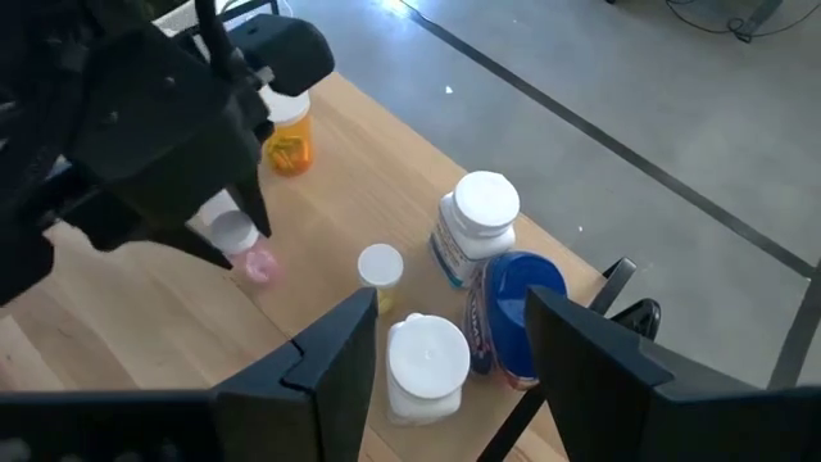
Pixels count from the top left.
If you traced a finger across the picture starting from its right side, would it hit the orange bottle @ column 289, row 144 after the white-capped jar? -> yes
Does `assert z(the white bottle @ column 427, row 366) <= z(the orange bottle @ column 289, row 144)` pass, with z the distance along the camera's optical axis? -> yes
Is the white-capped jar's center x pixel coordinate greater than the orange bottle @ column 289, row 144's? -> yes
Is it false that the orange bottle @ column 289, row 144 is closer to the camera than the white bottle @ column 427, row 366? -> yes
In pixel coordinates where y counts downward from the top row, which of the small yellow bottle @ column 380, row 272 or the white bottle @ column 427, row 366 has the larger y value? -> the white bottle
